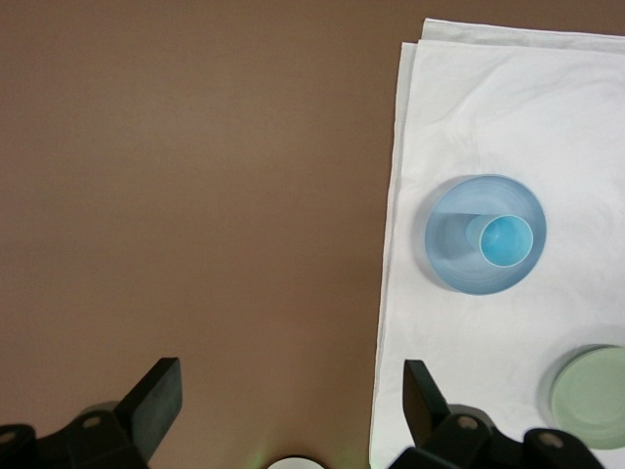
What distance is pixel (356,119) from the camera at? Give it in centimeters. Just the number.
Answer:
59.8
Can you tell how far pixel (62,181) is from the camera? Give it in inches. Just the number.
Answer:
24.7
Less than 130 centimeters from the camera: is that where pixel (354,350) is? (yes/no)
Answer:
yes
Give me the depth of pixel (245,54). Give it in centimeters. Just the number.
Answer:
58.4
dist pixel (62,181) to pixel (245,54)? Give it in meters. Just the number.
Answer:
0.369
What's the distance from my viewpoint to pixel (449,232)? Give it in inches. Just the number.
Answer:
24.4
